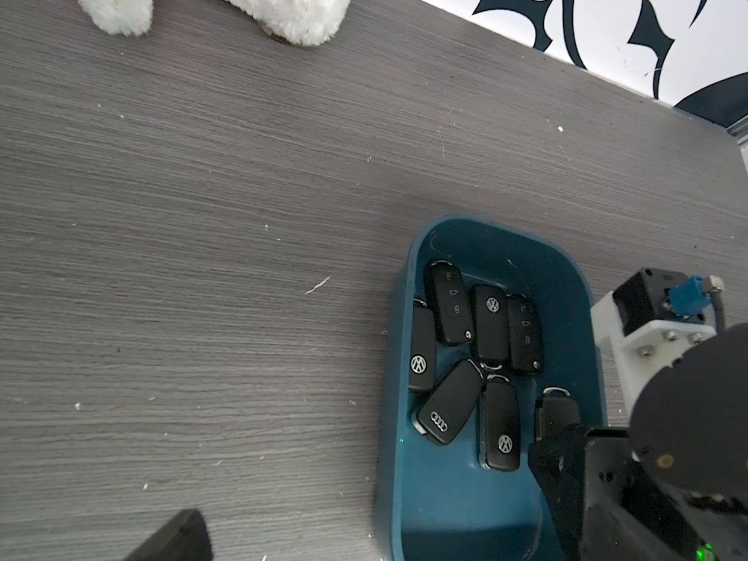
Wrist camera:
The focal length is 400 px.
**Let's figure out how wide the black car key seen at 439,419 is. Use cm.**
3.3

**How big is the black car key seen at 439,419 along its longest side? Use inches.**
2.6

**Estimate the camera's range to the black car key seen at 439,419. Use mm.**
291

